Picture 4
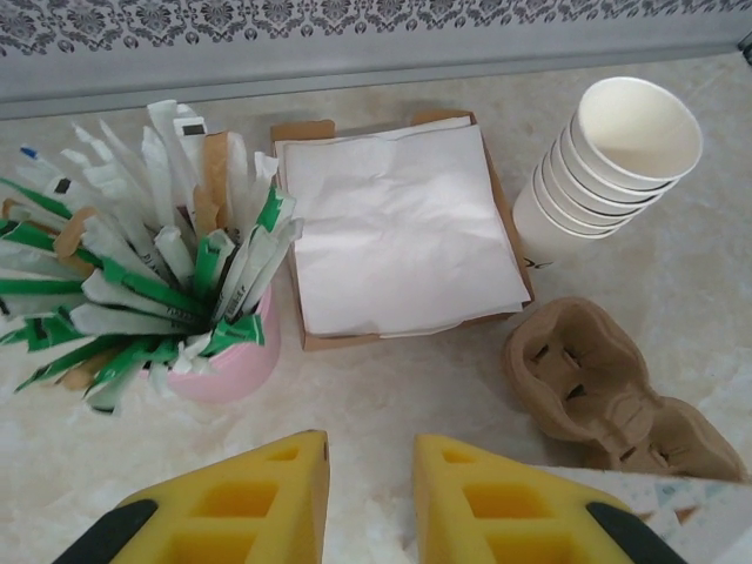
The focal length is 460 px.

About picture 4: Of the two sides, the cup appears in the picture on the right.
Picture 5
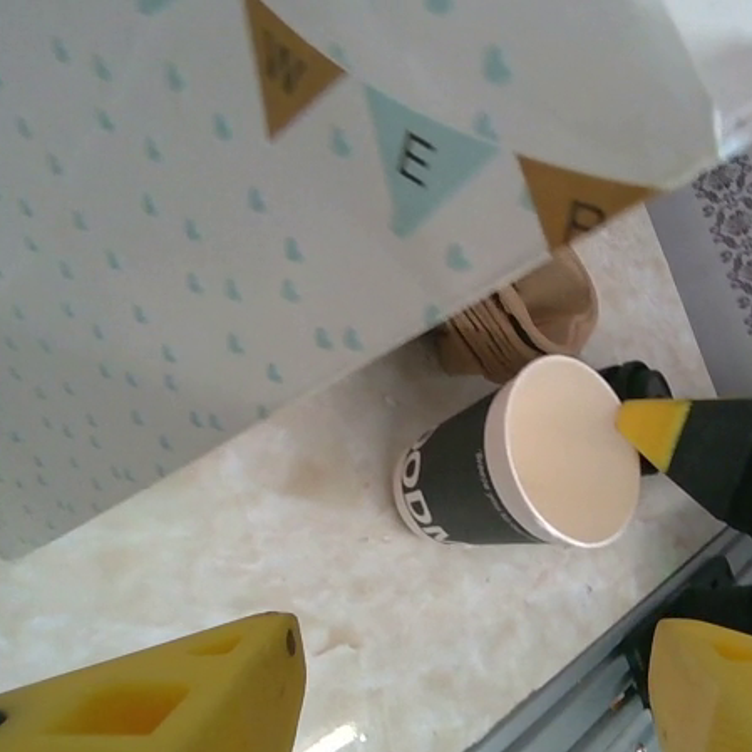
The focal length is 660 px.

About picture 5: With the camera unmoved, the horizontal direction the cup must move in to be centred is left.
